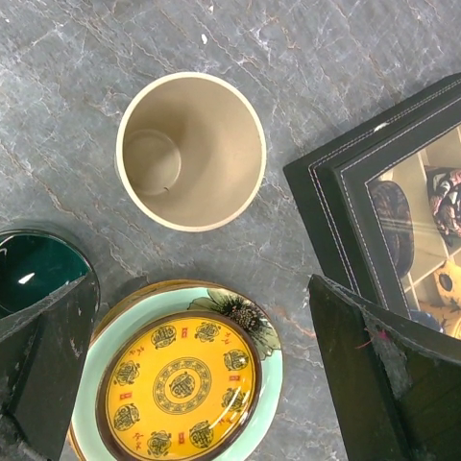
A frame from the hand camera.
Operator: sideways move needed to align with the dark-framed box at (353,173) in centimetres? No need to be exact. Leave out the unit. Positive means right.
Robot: +12
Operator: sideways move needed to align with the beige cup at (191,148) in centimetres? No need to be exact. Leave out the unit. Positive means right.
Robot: -1
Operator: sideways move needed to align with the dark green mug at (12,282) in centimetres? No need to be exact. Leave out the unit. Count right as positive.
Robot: -15
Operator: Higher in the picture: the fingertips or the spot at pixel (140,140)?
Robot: the spot at pixel (140,140)
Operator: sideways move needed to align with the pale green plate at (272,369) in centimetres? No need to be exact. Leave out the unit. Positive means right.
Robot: +6
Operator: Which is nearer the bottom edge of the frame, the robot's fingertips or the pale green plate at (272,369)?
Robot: the pale green plate at (272,369)
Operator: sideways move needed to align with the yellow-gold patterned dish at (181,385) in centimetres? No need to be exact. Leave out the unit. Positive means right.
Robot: -2
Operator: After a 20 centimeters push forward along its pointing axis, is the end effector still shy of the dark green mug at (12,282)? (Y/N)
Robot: N
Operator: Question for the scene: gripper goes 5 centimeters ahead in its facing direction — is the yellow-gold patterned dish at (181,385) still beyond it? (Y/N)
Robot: N
